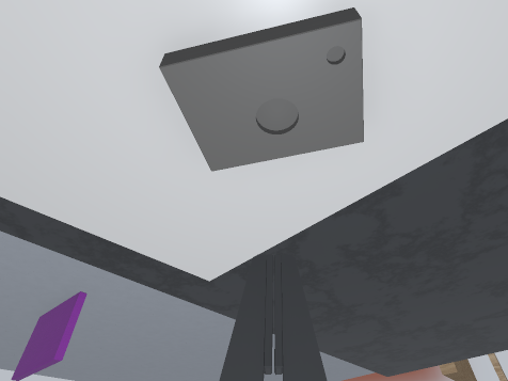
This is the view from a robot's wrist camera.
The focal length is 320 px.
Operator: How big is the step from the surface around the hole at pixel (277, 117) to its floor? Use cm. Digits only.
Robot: 0.4
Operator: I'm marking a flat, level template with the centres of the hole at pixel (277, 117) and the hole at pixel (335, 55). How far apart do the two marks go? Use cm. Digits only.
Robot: 4.8
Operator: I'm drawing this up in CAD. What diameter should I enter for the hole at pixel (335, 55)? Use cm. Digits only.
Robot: 1.0
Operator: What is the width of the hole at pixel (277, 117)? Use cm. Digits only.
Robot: 2.6
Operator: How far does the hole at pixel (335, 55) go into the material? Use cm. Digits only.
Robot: 0.4
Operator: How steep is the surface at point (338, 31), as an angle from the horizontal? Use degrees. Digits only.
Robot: 1
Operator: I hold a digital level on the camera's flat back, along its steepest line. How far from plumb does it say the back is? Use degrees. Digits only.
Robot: 42
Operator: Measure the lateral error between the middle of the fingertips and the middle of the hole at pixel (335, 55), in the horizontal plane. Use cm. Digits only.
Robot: 4.9
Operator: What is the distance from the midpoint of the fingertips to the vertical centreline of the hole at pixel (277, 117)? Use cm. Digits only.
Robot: 0.9
